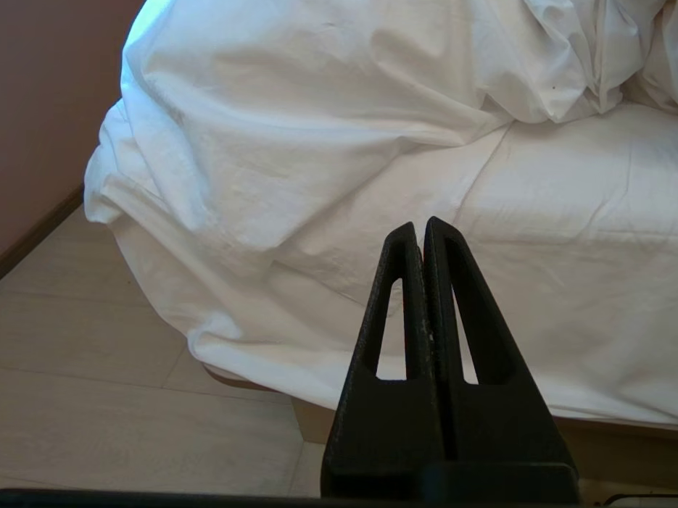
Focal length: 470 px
* **viewer distance to the duvet located at <320, 84> (metres):** 0.39
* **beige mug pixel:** beige mug not visible
